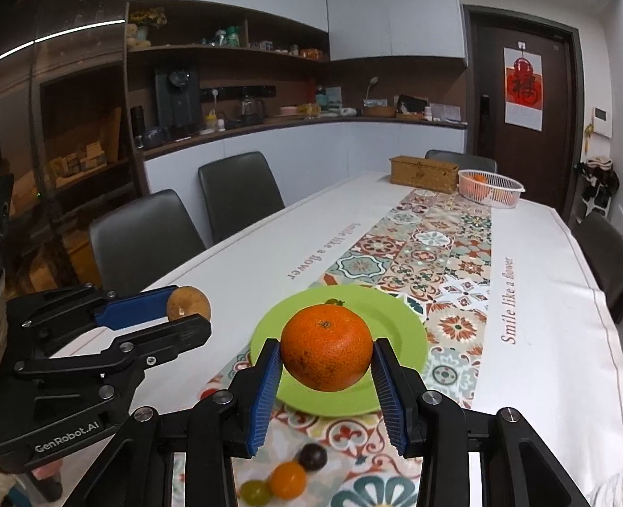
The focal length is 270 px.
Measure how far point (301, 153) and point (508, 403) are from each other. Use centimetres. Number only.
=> 156
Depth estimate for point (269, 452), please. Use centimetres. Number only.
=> 21
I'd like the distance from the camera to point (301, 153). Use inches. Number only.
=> 61
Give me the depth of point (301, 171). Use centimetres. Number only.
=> 158
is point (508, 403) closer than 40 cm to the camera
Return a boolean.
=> True
